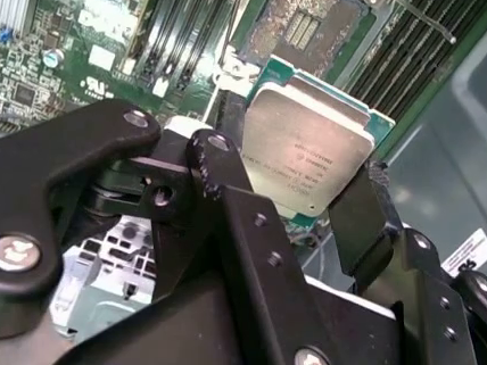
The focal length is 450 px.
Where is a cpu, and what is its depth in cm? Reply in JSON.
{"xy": [307, 144], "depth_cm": 14.5}
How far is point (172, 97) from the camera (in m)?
0.276
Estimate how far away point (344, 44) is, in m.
0.253
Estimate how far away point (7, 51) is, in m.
0.259
